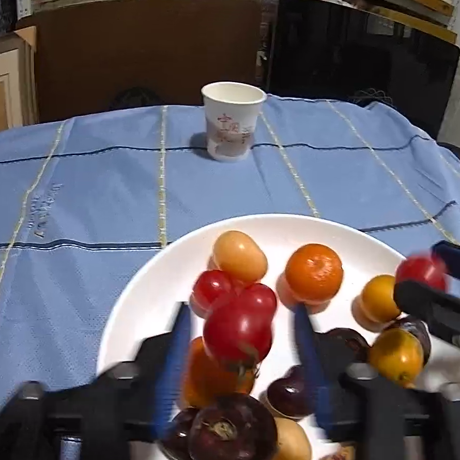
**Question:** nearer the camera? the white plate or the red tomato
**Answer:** the red tomato

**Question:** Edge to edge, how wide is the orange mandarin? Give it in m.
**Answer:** approximately 0.043 metres

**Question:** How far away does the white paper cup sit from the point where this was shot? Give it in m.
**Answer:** approximately 0.337 metres

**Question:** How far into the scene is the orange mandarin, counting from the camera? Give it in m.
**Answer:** approximately 0.218 metres

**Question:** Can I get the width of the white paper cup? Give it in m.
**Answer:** approximately 0.061 metres

